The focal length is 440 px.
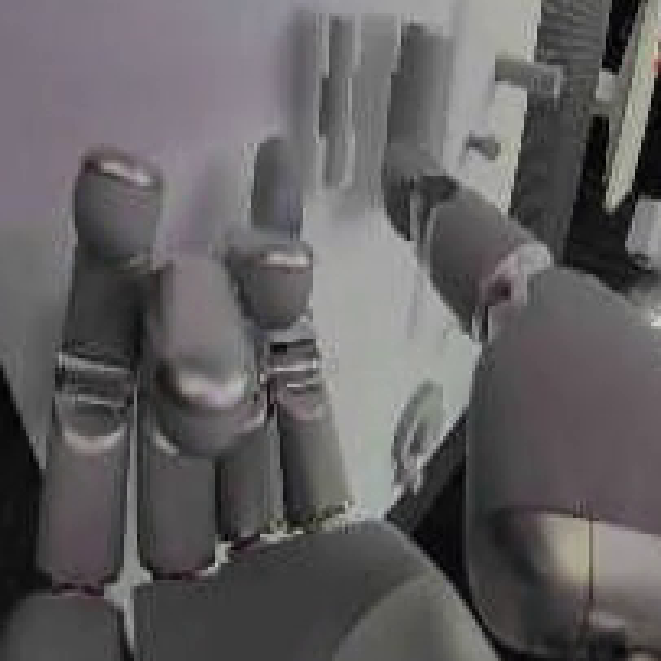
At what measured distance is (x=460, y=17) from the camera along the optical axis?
20.5 cm

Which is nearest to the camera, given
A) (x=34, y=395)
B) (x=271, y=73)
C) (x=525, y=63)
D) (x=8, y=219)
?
(x=8, y=219)

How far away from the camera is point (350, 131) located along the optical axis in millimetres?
155

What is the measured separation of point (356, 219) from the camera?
8.01 inches

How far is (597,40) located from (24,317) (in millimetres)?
688

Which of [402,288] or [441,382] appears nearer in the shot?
[402,288]

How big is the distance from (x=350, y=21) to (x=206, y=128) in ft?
0.198

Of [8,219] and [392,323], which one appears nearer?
[8,219]

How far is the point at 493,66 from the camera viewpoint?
0.810 ft

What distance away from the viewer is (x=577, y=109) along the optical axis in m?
0.489

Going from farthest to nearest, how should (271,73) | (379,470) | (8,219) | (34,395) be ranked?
(379,470) → (271,73) → (34,395) → (8,219)

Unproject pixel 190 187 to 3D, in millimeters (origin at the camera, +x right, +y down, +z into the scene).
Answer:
(-44, -35, 130)

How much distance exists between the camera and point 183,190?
0.129m

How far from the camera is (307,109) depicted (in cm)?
15.4

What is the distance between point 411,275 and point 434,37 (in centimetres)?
12.9

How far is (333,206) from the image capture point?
0.615 ft

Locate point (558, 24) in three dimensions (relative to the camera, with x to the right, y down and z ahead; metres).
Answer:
(0.221, -0.235, 0.343)

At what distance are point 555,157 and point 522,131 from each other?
15.5 centimetres

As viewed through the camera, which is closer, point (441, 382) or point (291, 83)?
point (291, 83)

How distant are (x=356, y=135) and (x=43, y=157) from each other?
12.7 centimetres

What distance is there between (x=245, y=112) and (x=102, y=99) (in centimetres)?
4.9

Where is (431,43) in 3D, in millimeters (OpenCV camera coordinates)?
(39, -90, 152)

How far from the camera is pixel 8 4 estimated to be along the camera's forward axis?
7.3 cm
